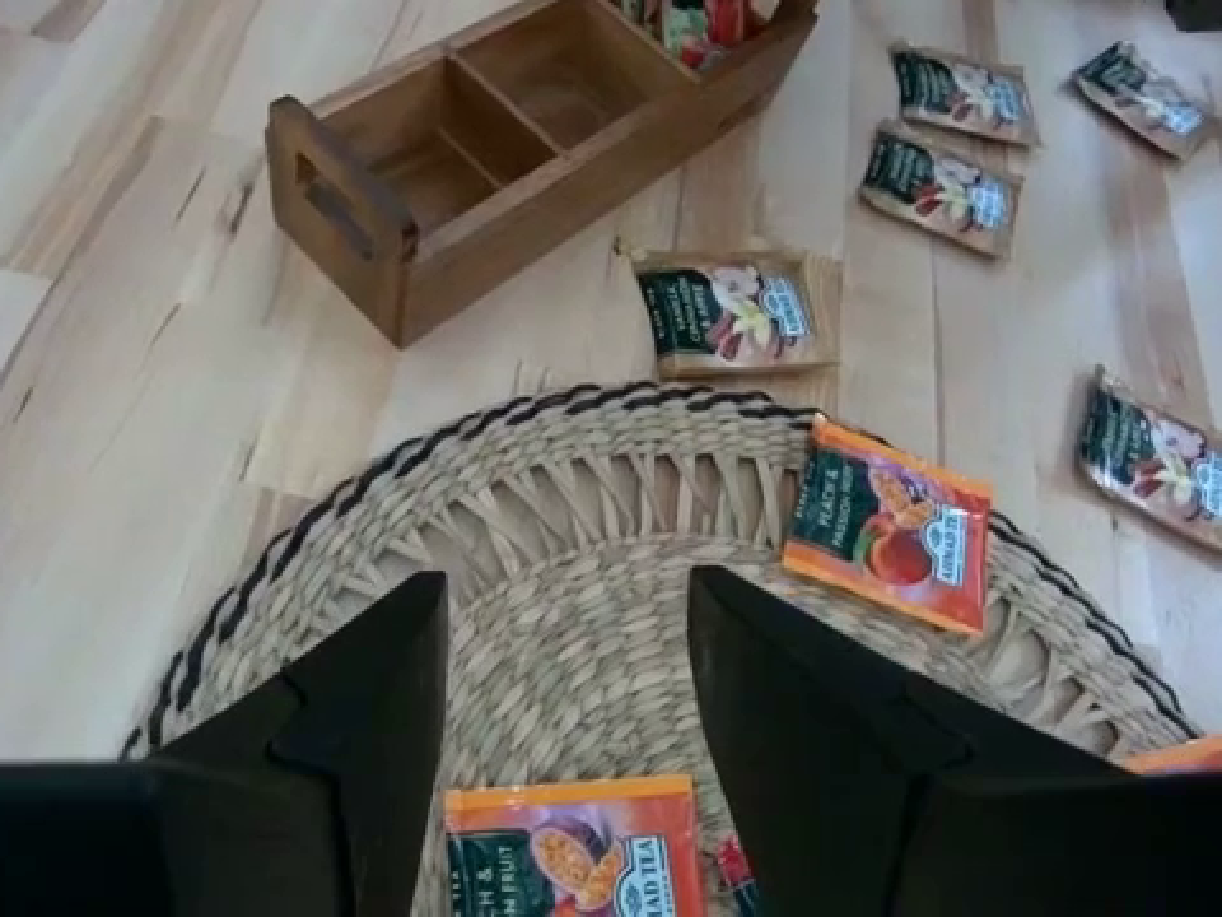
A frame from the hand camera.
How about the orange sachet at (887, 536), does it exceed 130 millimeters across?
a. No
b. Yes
a
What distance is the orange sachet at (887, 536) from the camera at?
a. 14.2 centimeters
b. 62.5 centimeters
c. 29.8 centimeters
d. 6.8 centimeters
c
